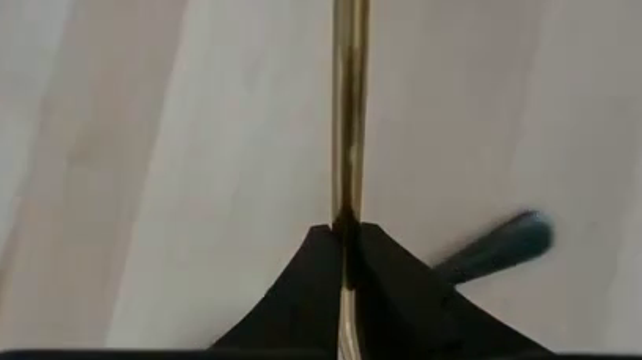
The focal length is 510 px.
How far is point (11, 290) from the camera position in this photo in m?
0.204

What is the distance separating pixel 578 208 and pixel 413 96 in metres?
0.078

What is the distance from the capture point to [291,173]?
0.671ft

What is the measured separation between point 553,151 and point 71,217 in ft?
0.641

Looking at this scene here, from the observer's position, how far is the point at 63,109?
0.666 ft

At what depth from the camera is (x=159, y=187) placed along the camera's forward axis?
0.669 feet

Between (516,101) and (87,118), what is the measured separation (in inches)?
6.84

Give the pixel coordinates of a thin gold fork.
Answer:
(351,58)

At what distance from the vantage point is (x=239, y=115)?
20.4 cm

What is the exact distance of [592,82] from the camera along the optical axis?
20.5cm

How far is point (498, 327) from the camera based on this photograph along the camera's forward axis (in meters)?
0.066

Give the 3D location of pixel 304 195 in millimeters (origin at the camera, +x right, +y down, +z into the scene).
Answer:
(-7, 6, 205)

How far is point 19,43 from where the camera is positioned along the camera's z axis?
0.664 ft

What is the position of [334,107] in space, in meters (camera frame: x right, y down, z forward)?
(0.005, -0.029, 0.204)

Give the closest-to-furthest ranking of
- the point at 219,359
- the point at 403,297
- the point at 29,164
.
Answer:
the point at 219,359 → the point at 403,297 → the point at 29,164

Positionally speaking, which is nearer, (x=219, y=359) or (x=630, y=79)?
(x=219, y=359)

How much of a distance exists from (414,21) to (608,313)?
0.138 meters

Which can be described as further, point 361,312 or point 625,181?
point 625,181
